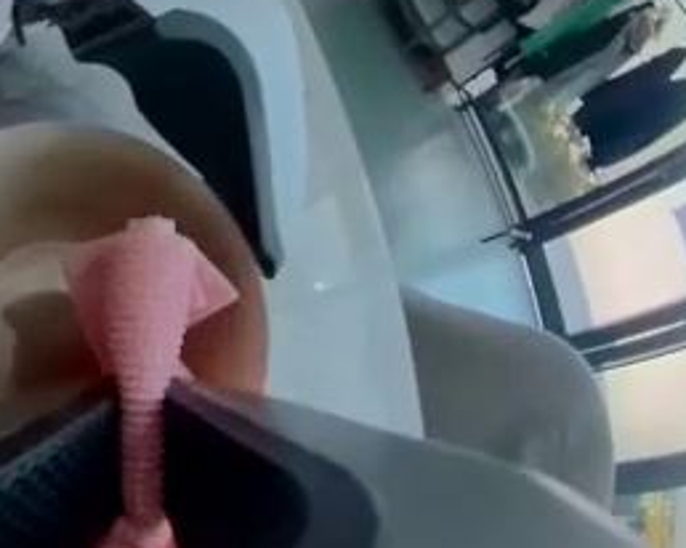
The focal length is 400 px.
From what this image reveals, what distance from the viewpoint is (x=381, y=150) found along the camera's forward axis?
6.729ft

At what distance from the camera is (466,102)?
293.1 centimetres

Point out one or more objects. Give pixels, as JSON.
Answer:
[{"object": "cloth", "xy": [144, 296]}]

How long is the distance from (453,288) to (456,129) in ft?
4.020

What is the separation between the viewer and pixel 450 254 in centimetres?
221.8

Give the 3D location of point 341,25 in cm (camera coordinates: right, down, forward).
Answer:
(9.8, -148.6, 225.5)

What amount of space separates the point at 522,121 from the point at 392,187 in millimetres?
1489

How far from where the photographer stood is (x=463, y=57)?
2.629m

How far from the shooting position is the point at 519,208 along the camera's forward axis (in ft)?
9.470

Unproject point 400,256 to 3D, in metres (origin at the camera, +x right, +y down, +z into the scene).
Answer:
(0.252, -0.074, 1.910)

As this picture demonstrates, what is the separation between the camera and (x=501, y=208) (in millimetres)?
2884

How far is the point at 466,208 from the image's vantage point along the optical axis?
249.8 cm

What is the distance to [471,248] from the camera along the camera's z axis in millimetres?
2406
